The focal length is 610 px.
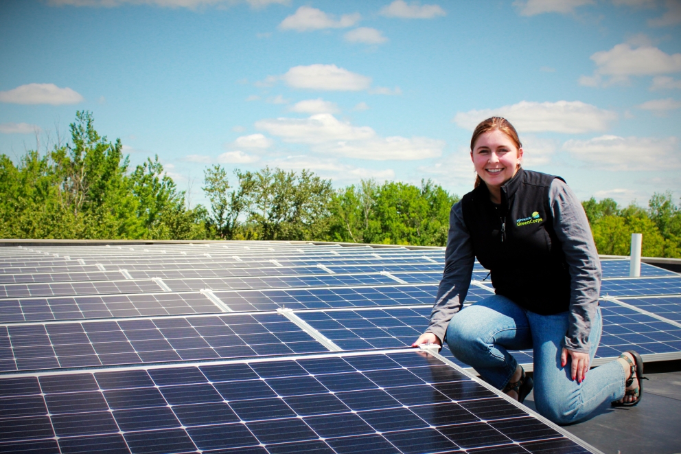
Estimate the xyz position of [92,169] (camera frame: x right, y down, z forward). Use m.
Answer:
(-28.35, -6.59, 69.12)

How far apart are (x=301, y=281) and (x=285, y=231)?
2591 inches

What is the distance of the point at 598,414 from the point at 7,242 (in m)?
30.2

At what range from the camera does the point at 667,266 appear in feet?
68.1

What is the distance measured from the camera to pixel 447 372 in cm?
458

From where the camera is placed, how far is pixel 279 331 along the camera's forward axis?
259 inches

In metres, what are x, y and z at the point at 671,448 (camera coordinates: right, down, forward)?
(2.64, 1.77, 4.84)

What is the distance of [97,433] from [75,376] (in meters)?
0.99

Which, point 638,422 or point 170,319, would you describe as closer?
point 638,422

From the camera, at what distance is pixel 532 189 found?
490 cm

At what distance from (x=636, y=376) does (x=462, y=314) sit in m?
1.81

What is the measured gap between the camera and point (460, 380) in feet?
14.5

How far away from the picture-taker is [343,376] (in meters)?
4.46

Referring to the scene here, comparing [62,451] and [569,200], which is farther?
[569,200]

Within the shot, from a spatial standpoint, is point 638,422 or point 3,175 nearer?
point 638,422

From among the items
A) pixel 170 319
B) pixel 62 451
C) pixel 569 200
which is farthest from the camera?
pixel 170 319

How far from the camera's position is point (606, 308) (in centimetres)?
880

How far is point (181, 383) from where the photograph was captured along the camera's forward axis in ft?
13.7

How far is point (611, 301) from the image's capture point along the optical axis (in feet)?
30.1

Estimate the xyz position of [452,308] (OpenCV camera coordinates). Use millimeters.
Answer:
(999, 727, 5383)

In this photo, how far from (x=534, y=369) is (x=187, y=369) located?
109 inches

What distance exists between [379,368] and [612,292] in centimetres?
744

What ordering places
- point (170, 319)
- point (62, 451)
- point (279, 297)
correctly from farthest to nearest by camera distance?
1. point (279, 297)
2. point (170, 319)
3. point (62, 451)
